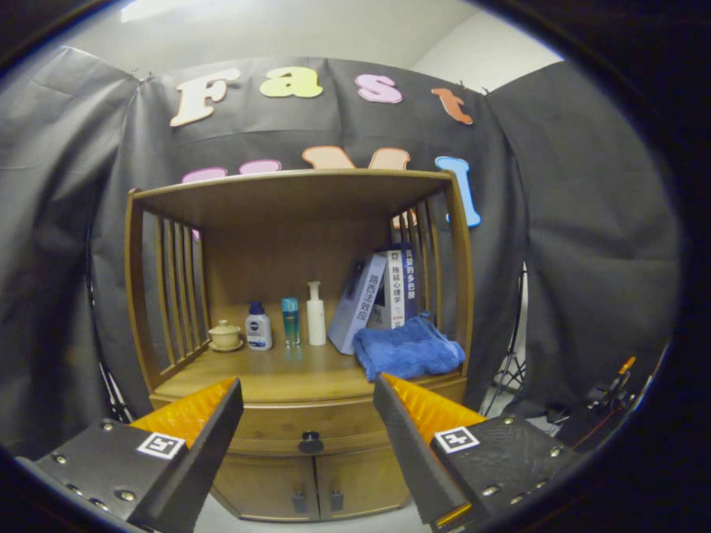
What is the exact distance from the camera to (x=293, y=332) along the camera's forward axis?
61.8cm

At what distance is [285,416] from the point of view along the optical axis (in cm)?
31.3

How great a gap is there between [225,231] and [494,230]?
938 millimetres

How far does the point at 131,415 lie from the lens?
1.560 feet

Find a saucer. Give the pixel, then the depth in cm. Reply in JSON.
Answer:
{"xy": [216, 349], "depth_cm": 53.0}

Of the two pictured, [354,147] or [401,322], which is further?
[354,147]

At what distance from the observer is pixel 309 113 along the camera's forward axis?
0.752 metres

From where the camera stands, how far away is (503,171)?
0.931 metres

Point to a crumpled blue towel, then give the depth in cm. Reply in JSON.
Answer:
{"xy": [407, 349], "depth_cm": 40.4}

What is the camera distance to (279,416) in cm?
31.1

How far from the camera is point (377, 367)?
14.82 inches

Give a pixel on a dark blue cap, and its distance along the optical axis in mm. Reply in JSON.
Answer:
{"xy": [256, 308], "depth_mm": 582}

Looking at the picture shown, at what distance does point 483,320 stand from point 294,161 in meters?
0.926

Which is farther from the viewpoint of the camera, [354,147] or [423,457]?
[354,147]

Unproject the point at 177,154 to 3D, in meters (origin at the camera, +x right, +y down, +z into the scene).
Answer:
(-0.565, -0.450, 0.632)

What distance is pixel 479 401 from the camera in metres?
0.963

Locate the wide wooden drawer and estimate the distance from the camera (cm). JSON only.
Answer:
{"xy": [303, 429], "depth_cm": 31.6}

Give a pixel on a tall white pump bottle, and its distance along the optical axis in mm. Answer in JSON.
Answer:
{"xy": [316, 314], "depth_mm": 631}

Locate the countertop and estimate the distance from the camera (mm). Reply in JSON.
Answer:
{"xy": [279, 374], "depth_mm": 430}

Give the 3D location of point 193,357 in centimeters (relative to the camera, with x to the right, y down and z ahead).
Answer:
(-36.2, 23.9, 46.7)

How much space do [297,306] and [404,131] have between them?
2.679 feet

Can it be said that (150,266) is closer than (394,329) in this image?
No

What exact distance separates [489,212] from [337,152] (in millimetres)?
622
